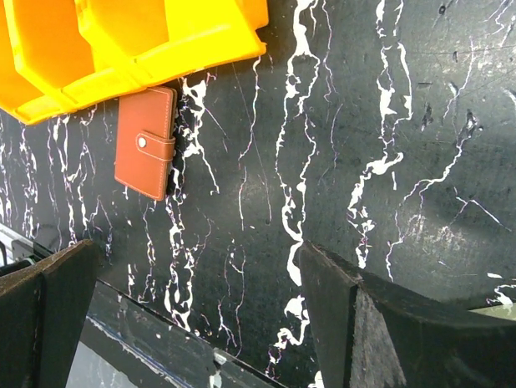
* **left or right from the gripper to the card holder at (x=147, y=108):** left
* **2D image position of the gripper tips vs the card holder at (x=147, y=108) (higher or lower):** lower
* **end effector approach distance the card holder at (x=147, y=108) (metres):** 0.20
